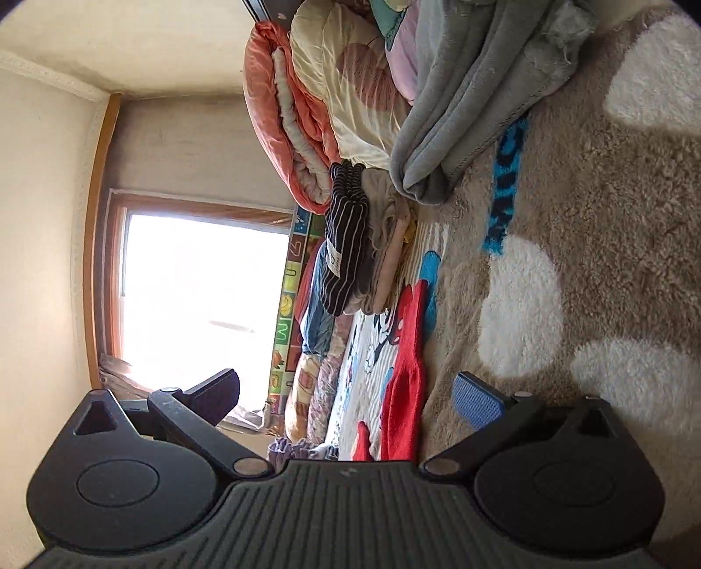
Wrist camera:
What's the spatial distance between the surface at (261, 198) and the surface at (277, 225) (meters)? Digits only. -> 0.20
how far the surface at (102, 392) from the surface at (586, 409)
Answer in meters. Digits only. -> 0.14
the depth at the surface at (332, 436) (meters)? Digits only. -> 1.12
Which is closer to where the photo was taken from, the surface at (271, 281) or the surface at (102, 392)? -> surface at (102, 392)
Tell me how far into the scene the surface at (586, 409) sits, measured from the camera. Answer in meters. Digits only. -> 0.07
